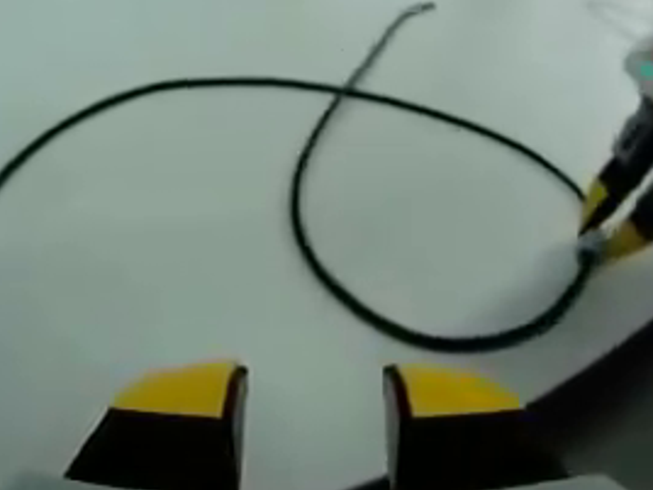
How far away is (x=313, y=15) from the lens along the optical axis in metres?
0.536

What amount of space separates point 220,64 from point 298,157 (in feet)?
0.439

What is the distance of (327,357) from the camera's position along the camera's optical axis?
27.4 cm

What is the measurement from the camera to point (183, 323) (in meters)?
0.268

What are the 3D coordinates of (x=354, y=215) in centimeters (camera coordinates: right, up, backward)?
(1.9, 2.0, -34.8)

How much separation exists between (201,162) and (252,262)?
0.092 meters

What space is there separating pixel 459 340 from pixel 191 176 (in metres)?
0.202

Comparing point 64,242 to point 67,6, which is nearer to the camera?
point 64,242

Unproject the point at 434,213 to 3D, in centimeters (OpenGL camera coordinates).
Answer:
(7.8, 2.1, -36.4)

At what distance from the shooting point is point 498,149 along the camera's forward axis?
1.427 feet

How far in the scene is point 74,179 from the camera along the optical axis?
0.312 meters

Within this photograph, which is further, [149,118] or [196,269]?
[149,118]

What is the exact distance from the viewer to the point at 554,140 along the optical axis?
1.529 feet

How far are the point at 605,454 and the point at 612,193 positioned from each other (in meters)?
0.191

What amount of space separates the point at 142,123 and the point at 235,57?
0.131 m

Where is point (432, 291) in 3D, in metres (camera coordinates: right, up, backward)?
(0.066, -0.030, -0.318)

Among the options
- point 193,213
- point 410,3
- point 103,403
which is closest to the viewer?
point 103,403

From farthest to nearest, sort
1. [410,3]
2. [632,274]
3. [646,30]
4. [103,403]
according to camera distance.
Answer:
1. [646,30]
2. [410,3]
3. [632,274]
4. [103,403]

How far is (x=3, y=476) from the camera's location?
188 mm

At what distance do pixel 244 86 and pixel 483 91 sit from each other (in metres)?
0.251

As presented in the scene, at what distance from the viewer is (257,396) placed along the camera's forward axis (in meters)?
0.251

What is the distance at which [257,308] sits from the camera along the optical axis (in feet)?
0.934

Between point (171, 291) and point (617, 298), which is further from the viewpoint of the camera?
point (617, 298)
